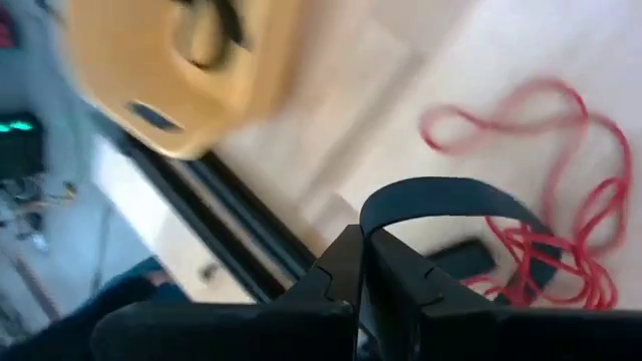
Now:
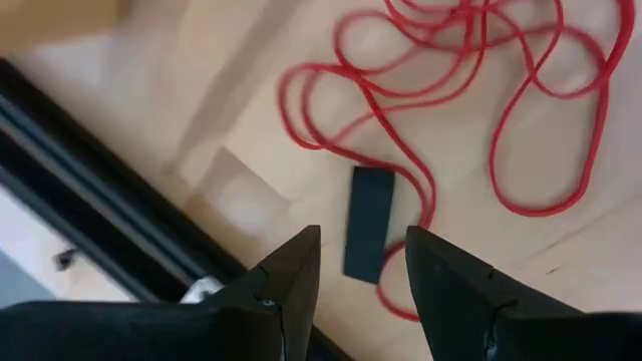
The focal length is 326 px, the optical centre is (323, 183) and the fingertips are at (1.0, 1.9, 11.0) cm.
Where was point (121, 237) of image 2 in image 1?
[257, 258]
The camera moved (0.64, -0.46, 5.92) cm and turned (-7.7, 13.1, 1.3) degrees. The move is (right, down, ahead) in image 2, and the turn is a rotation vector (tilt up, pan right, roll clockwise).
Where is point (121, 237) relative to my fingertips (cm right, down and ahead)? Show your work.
Same point in image 1: (257, 258)
Lens distortion: small
Without the rotation = (257, 258) rotated by (7.7, -13.1, -1.3) degrees = (178, 219)
Parallax in x = 178 − 121 = 57 px
Pixels from centre = 178 − 323 = -145 px
Depth = (focal length × move right − pixels from centre × move ahead) / parallax = (326 × 0.64 − (-145) × 5.92) / 57 = (208.64 − (-858.4)) / 57 = 1067.04 / 57 = 18.7 cm
Right of the camera ≈ -11.7 cm
Down from the camera ≈ 3.1 cm
From the fingertips = (right, down, depth) − fingertips = (-11.7, 3.1, 18.7) − (1.0, 1.9, 11.0) = (-12.7, 1.2, 7.7) cm
If I closed now, would that point be between the fingertips? no
